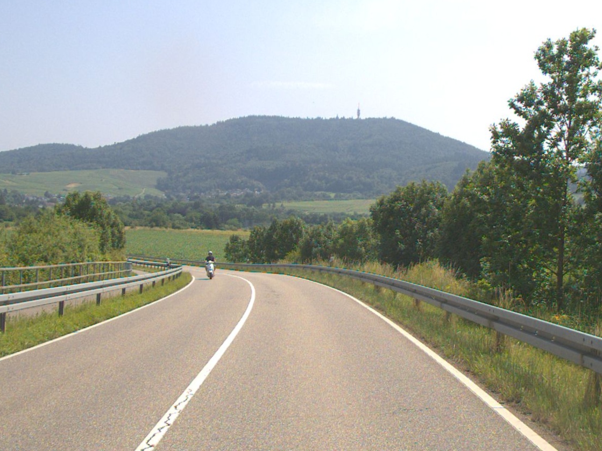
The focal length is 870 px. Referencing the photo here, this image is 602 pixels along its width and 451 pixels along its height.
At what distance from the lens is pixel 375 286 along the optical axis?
28.0 meters

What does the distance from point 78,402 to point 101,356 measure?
4.09 metres

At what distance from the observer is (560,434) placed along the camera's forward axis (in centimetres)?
700

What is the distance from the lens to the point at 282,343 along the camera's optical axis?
46.8 ft

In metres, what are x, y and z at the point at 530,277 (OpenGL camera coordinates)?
(5.10, -1.09, -19.10)

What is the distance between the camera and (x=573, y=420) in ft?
23.2

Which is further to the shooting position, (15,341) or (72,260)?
(72,260)

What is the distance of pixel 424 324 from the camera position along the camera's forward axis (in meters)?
15.7

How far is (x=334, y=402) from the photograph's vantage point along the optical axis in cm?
852

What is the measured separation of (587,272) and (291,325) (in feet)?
24.4

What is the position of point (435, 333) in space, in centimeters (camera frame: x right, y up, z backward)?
(224, -171, -1433)

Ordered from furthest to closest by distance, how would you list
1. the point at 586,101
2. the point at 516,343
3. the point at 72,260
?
the point at 72,260 → the point at 586,101 → the point at 516,343

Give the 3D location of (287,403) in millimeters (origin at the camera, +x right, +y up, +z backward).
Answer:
(-138, -1684, -8552)

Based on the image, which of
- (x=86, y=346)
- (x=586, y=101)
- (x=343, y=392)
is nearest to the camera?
(x=343, y=392)

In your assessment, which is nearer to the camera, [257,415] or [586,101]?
[257,415]

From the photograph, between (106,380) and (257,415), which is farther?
(106,380)

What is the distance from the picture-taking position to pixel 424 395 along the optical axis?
29.1 ft

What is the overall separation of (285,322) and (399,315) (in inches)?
99.6

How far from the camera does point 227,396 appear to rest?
895 centimetres

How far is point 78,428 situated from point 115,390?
206 cm

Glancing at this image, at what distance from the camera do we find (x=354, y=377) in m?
10.3

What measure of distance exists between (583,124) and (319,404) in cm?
1385

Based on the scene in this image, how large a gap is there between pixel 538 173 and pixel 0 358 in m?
11.6
